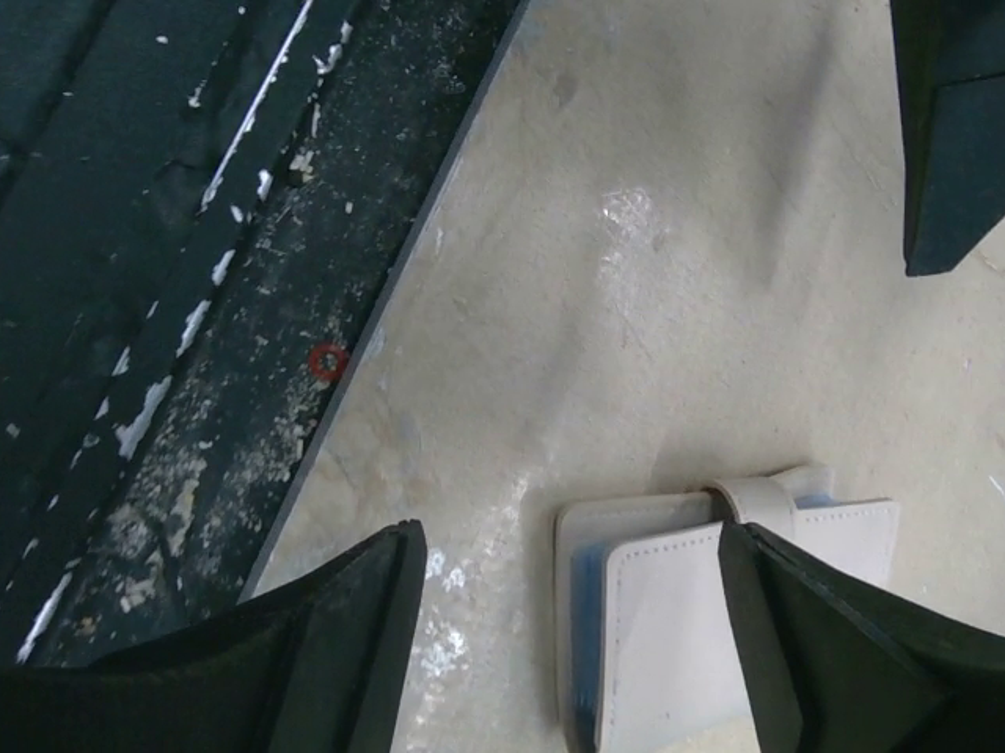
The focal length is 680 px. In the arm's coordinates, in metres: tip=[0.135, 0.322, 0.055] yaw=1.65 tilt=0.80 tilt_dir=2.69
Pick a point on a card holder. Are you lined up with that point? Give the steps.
Card holder: at (690, 620)
Where the gripper would land if it went straight down: (499, 459)
Error right in the image ~ 0.043 m
Error up in the image ~ -0.043 m
Image right, in the arm's axes = (cos(yaw), sin(yaw)) = (cos(1.65), sin(1.65)) = (-0.079, 0.997)
Image up, in the arm's axes = (-sin(yaw), cos(yaw)) = (-0.997, -0.079)
Move = error right * image right + error up * image up = 0.043 * (-0.079, 0.997) + (-0.043) * (-0.997, -0.079) = (0.039, 0.046) m
New position = tip + move = (0.135, 0.322) + (0.039, 0.046) = (0.174, 0.368) m
Distance to move = sqrt(0.039**2 + 0.046**2) = 0.060 m
Lined up (within 0.02 m)? 0.060 >= 0.02, so no
